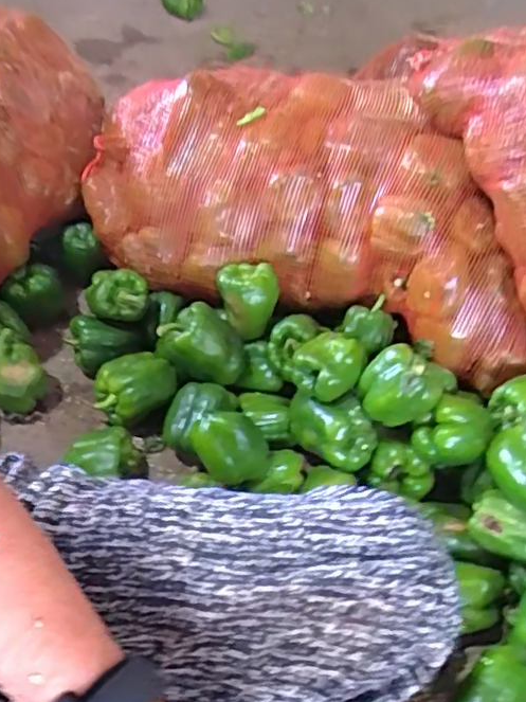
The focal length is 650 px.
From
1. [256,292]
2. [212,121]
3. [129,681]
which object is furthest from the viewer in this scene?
[212,121]

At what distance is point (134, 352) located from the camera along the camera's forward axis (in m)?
0.901

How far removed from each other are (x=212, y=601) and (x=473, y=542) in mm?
496

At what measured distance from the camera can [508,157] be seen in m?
0.767

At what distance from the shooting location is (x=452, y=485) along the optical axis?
3.120ft

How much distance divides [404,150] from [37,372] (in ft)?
1.910

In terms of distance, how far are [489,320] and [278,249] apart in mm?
296

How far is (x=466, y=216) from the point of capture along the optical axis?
0.864 metres

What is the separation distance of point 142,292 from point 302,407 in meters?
0.282

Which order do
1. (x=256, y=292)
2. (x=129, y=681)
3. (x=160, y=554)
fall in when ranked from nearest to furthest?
1. (x=129, y=681)
2. (x=160, y=554)
3. (x=256, y=292)

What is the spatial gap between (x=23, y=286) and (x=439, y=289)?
0.579 meters

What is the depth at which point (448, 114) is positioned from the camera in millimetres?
878

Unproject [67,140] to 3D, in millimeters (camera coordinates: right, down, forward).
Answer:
(-308, -331, 1008)

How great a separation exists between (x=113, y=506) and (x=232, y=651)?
0.359ft

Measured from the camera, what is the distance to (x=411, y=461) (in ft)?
2.697

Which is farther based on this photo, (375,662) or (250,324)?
(250,324)

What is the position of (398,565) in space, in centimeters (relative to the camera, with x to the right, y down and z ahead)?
(8.1, 12.9, 39.0)

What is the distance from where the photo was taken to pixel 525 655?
2.171ft

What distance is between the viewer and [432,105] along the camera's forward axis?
2.910ft

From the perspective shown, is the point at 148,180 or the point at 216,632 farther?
the point at 148,180

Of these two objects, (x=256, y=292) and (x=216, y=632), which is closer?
(x=216, y=632)

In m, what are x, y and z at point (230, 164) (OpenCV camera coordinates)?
(-0.045, -0.250, 0.873)

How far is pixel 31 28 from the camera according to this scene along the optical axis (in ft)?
3.556
